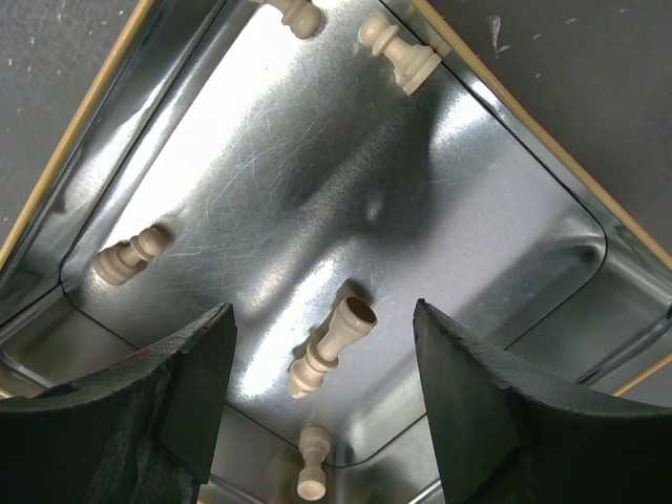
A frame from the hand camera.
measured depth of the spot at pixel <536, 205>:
16.7 cm.
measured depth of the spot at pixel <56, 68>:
15.3 cm.
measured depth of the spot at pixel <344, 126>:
15.7 cm.
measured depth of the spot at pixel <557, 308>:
18.5 cm.
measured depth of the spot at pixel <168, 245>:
17.7 cm.
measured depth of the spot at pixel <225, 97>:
15.3 cm.
